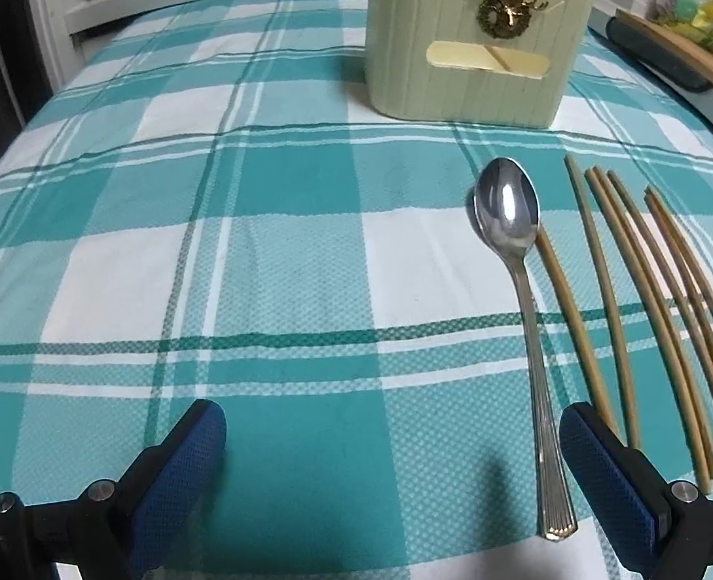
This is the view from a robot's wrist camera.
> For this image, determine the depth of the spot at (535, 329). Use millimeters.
About 174 mm
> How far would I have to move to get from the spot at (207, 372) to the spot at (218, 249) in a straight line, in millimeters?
About 70 mm
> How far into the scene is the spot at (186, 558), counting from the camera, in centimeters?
About 11.3 cm
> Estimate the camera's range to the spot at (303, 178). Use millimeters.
About 237 mm
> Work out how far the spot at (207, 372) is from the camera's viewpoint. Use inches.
About 6.3 in
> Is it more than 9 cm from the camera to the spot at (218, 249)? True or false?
True
